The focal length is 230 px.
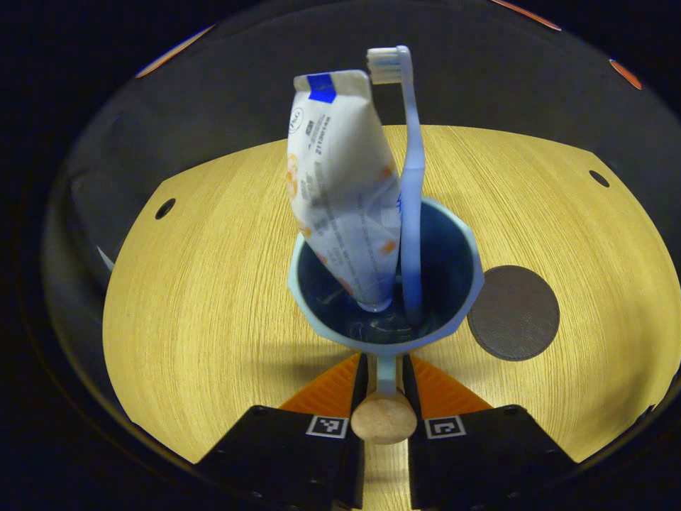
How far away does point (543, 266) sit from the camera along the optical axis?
0.533 ft

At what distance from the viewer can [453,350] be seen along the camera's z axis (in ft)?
0.49

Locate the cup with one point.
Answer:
[386, 317]

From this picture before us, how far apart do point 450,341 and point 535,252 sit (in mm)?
145

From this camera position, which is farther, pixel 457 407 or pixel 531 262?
pixel 531 262

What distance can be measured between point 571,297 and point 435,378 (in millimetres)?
196

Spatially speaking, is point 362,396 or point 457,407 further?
point 362,396

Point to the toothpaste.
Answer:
(342, 192)

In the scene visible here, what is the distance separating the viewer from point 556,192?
204 mm

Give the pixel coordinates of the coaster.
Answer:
(514, 312)

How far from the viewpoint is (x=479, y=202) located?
0.21m

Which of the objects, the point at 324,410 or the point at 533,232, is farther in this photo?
the point at 533,232

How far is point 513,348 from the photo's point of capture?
0.440ft

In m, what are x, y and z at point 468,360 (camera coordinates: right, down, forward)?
(0.098, 0.096, 0.141)

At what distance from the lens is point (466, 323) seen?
15.7cm

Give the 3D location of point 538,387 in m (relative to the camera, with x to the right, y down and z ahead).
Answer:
(0.166, 0.135, 0.107)

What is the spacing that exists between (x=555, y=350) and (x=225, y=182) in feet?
1.67

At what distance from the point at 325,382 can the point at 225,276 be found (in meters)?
0.19

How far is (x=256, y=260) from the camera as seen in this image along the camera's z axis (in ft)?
0.78

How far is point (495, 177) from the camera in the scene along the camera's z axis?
0.23 metres

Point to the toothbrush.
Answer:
(411, 184)
